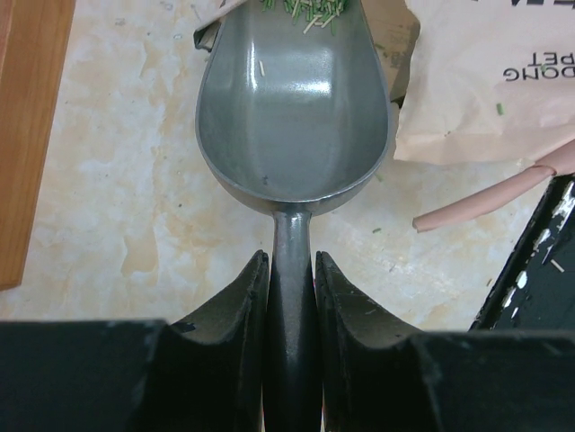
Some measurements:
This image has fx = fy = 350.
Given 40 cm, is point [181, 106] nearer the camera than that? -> Yes.
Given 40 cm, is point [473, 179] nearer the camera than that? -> Yes.
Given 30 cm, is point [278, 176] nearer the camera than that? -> Yes.
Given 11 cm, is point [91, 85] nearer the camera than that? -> No.
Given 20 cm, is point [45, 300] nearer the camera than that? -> No.
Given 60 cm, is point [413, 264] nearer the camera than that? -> Yes.
